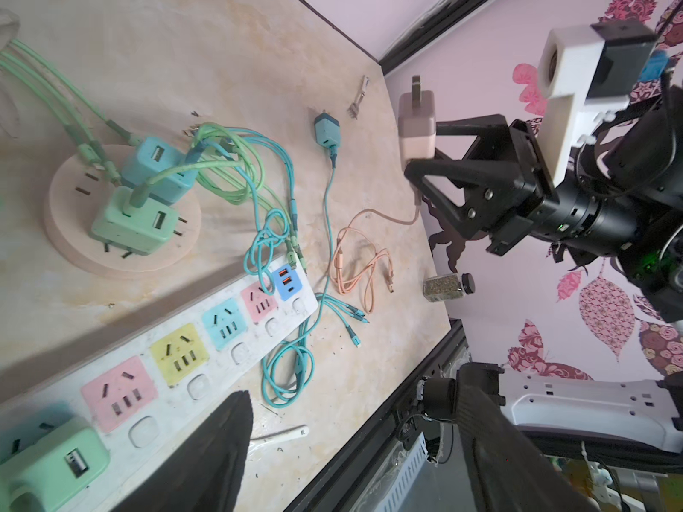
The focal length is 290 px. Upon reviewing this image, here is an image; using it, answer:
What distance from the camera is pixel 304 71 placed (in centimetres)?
50.0

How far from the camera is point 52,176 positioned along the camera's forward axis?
227 mm

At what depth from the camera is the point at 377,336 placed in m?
0.498

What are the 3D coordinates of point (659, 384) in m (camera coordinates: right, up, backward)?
(0.412, -0.155, -0.359)

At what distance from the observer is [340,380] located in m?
0.409

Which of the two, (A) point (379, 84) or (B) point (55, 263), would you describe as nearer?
(B) point (55, 263)

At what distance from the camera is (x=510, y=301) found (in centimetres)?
71.9

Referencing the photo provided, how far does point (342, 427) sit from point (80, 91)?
439 millimetres

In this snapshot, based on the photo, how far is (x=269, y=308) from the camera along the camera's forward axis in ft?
1.018

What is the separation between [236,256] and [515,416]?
438 mm

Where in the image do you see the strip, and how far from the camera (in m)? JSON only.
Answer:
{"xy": [72, 389], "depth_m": 0.191}

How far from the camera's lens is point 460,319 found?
803 mm

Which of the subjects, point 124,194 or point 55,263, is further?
point 55,263

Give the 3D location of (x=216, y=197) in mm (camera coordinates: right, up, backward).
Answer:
(-138, 62, -324)

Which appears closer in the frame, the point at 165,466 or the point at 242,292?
the point at 165,466

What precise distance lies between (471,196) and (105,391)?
0.295 metres

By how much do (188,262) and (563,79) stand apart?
12.79 inches

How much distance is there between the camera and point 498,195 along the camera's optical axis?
20.1 centimetres
